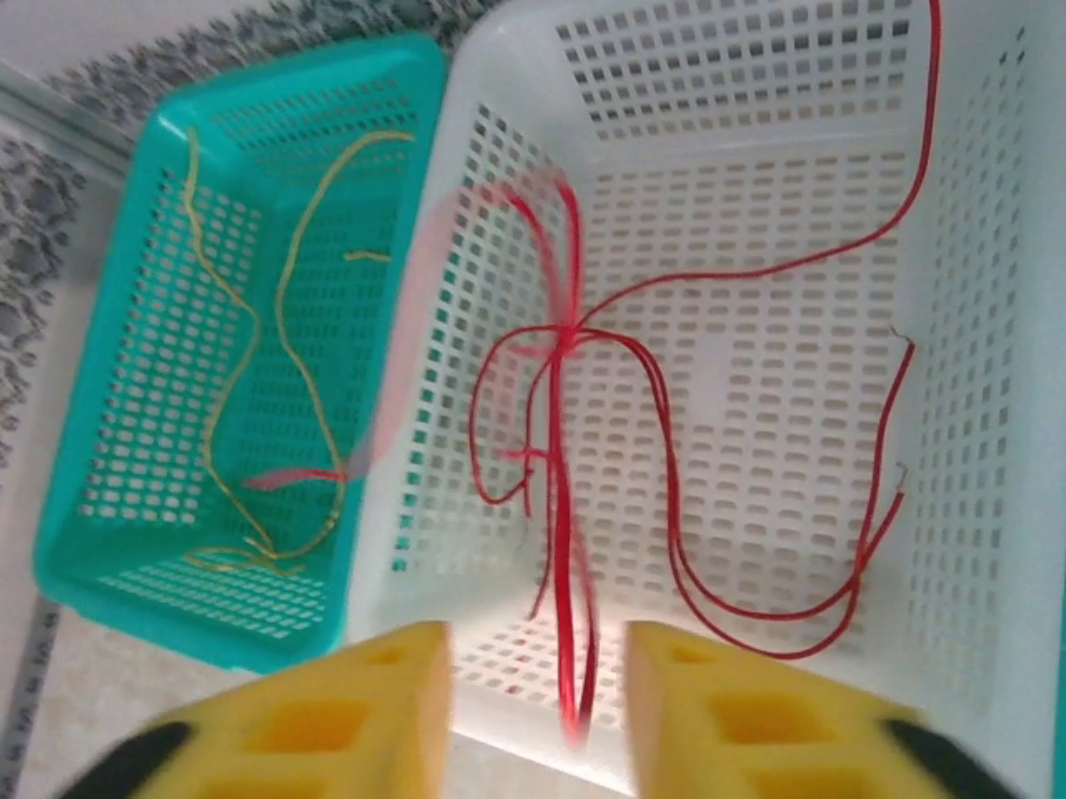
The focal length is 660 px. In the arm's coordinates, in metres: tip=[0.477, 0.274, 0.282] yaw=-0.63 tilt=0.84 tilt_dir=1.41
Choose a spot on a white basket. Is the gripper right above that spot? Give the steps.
White basket: at (750, 75)
Spot straight below the gripper: (772, 607)
Offset right in the image: about 0.020 m, ignoring height (the point only appears left of the landing spot because of the viewpoint)
Offset up in the image: about 0.262 m
Image right, in the arm's axes = (cos(yaw), sin(yaw)) = (cos(-0.63), sin(-0.63)) = (0.808, -0.589)
Image up, in the arm's axes = (-sin(yaw), cos(yaw)) = (0.589, 0.808)
Move = offset right * image right + offset up * image up = 0.020 * (0.808, -0.589) + 0.262 * (0.589, 0.808) = (0.170, 0.200) m
Goal = tip + move = (0.477, 0.274) + (0.170, 0.200) = (0.647, 0.474) m
Length of the move = sqrt(0.170^2 + 0.200^2) = 0.262 m
Lined up (within 0.02 m)? 0.262 >= 0.02, so no
